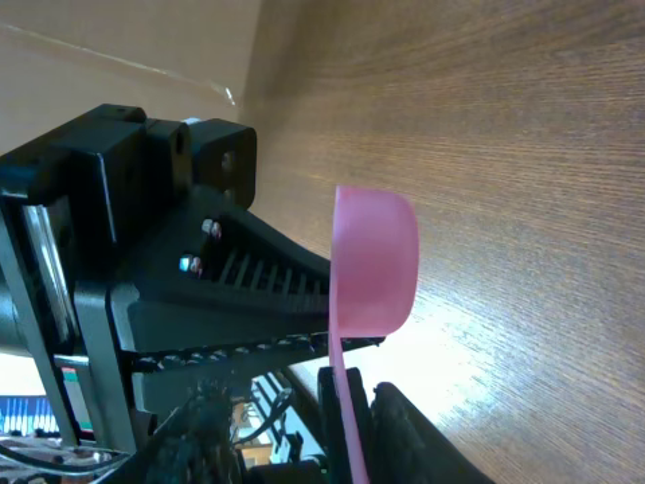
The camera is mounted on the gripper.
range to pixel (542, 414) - 0.237 metres
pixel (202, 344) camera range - 0.119 metres
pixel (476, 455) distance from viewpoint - 0.270 metres
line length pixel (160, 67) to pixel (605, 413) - 0.766 metres
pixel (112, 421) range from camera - 0.129 metres
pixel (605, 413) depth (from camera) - 0.210 metres
